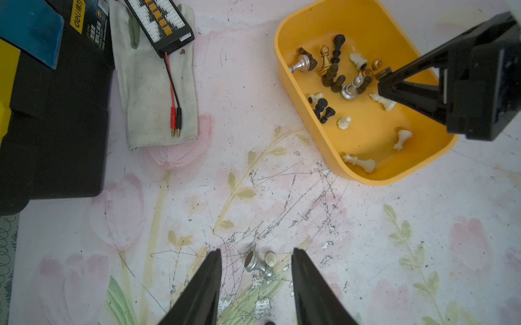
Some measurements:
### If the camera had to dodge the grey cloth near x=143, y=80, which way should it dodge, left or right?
right

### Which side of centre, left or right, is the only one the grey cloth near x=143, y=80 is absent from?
right

